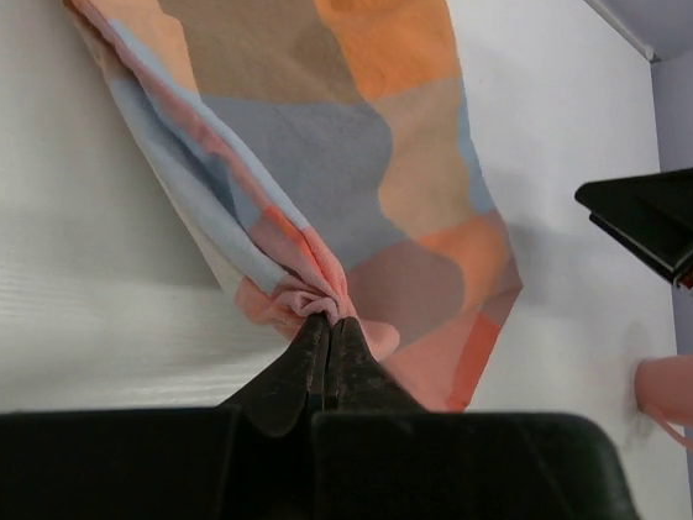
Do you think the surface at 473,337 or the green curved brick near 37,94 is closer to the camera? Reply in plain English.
I can't see the green curved brick here.
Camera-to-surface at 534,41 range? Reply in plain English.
Looks like 481 mm.
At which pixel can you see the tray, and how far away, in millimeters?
The camera can't see the tray from here.
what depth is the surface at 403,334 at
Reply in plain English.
Around 294 mm.
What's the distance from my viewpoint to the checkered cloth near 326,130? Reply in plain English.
Approximately 273 mm.
